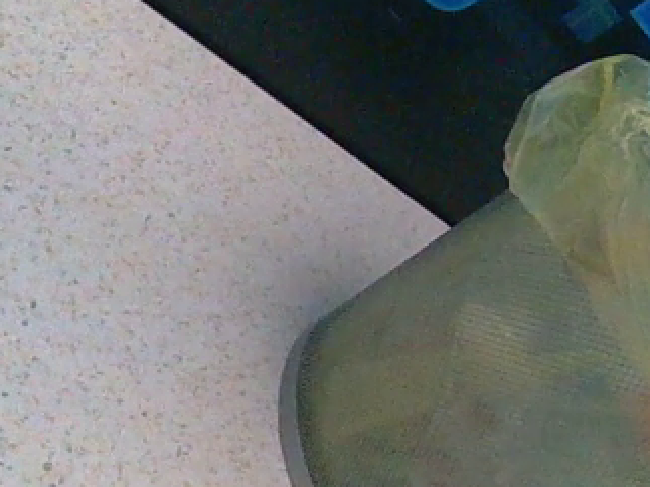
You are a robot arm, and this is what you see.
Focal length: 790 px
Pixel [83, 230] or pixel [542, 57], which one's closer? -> pixel [83, 230]
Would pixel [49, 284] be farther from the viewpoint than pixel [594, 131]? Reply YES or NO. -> YES
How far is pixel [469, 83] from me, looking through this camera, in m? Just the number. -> 0.641
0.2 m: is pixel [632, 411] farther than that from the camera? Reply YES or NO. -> YES
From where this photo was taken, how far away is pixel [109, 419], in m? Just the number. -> 0.407
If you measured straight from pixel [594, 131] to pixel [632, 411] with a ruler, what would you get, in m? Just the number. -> 0.125
